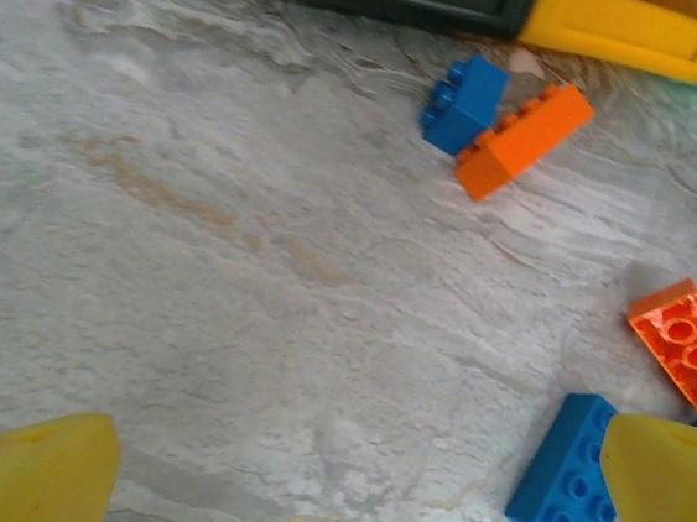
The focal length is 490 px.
From the wrist camera's view, which side of the red-orange lego at (504, 150) faces toward the gripper: right or left?
Left

If the robot turned its wrist camera as little as possible so that the square blue lego at (461, 110) ended up dead centre, would it turn right or left?
Right

If a grasp were aimed at the exact centre of this view, on which side of the square blue lego at (461, 110) would the gripper close, right or left?
Left

